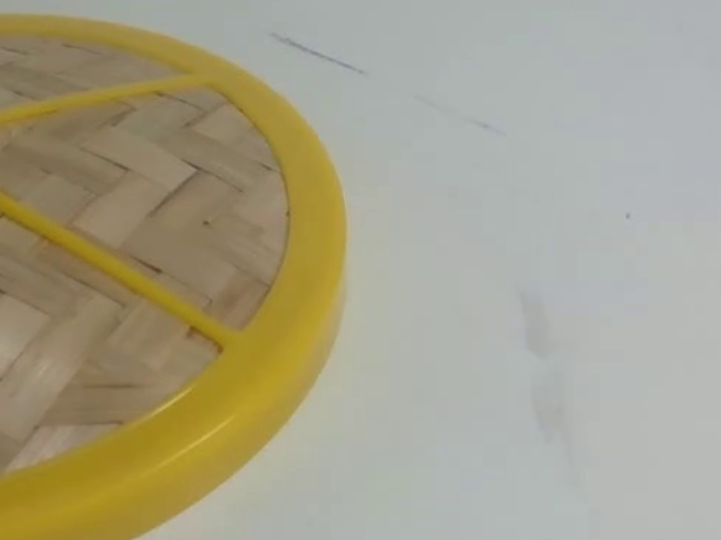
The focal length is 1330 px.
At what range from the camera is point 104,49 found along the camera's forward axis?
15.61 inches

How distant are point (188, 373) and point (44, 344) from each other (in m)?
0.032

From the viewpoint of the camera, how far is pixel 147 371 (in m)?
0.284

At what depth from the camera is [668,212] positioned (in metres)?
0.366

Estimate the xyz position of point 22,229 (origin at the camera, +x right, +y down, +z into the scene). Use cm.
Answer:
(-7.9, -1.0, 30.7)

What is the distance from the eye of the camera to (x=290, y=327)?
0.300m

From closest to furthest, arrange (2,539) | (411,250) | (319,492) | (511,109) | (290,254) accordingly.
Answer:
(2,539)
(319,492)
(290,254)
(411,250)
(511,109)

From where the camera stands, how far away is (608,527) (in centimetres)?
28.1

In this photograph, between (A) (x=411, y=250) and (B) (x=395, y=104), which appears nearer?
(A) (x=411, y=250)

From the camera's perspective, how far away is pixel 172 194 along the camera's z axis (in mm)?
329

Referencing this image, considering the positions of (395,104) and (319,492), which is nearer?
(319,492)

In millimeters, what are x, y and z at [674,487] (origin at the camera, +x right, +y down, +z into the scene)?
(66, 46, 290)

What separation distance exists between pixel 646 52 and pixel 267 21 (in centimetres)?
11.9

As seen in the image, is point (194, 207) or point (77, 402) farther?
point (194, 207)

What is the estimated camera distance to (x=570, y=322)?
1.086ft

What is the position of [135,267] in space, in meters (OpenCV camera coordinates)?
(-0.052, -0.001, 0.306)

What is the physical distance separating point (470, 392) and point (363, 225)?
0.223ft

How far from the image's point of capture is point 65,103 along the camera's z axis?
1.158ft

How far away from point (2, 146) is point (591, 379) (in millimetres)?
154

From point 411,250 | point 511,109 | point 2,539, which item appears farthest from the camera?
point 511,109

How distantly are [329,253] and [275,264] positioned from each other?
0.014 meters

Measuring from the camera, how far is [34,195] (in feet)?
1.041

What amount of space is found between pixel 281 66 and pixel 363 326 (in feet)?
0.412
